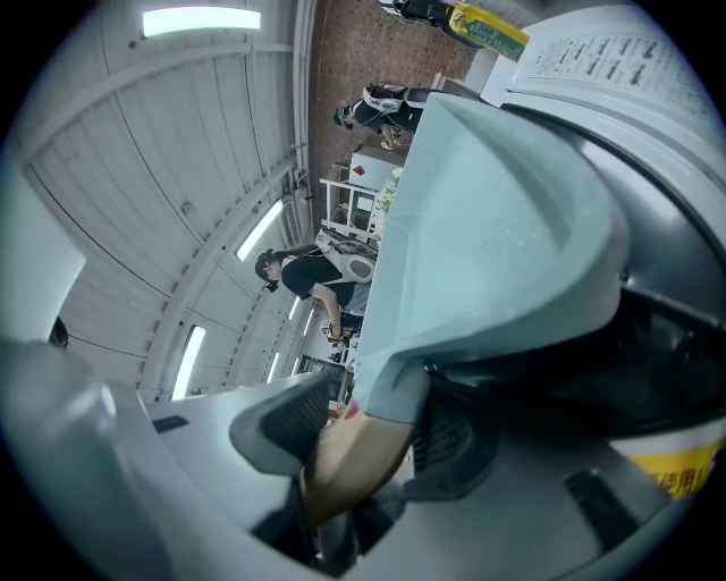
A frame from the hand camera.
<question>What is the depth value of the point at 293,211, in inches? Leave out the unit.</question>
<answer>129.3</answer>
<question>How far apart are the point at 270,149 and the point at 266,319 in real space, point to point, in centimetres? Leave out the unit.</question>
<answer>361.8</answer>
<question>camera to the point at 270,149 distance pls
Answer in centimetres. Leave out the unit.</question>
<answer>213.4</answer>
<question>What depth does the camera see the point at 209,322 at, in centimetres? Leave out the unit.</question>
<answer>203.5</answer>
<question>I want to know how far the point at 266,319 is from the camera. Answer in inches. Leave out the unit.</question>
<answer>151.4</answer>
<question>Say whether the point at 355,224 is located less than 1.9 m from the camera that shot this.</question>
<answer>nope</answer>
